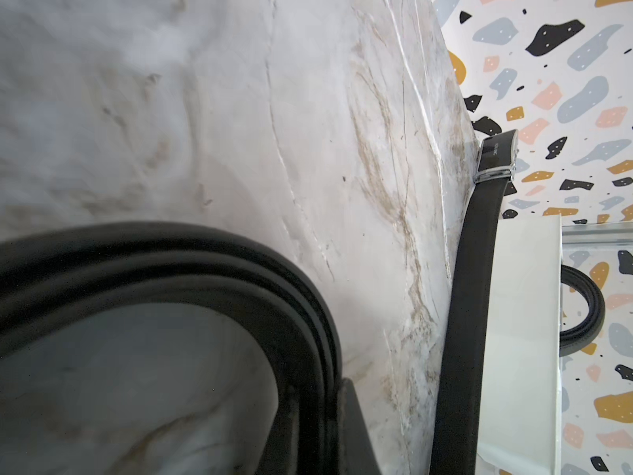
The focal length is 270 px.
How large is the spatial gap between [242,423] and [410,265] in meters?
0.15

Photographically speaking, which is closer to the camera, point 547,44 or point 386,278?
point 386,278

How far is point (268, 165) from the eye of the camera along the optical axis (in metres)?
0.10

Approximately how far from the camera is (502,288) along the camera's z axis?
35.8cm

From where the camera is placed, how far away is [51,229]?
0.06m

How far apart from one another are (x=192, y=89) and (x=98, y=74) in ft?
0.08

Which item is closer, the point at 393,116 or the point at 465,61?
the point at 393,116

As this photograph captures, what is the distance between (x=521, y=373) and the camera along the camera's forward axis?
0.971ft

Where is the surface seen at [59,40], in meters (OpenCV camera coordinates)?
(-0.060, -0.043, 0.061)

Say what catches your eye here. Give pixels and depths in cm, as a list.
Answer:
- box wall (522, 329): 32.0 cm

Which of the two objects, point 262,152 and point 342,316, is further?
point 342,316

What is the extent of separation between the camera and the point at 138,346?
7.1 centimetres

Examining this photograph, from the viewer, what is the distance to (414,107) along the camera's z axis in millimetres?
210

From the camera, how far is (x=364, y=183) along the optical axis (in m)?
0.16

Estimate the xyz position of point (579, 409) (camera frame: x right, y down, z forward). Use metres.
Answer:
(0.437, 0.267, 0.454)

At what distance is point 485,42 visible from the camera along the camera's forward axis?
0.32 m

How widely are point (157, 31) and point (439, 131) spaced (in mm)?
240
